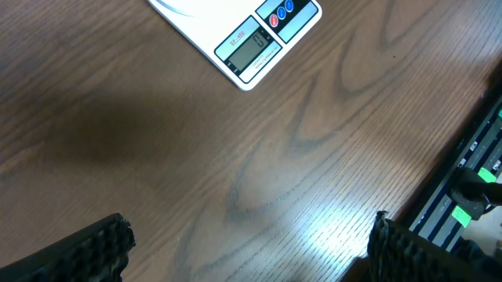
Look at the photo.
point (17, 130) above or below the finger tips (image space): above
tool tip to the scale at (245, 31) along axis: 0.26 m
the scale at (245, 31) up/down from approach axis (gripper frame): up: 0.06 m
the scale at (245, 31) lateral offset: left: 0.01 m
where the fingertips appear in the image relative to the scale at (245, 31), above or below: below
